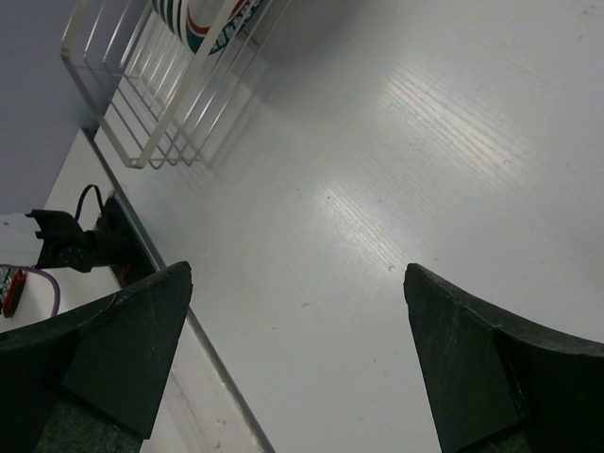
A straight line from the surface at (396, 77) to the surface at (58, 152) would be 73 centimeters long.
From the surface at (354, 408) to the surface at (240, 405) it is 18 centimeters.
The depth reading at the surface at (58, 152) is 77 centimeters.
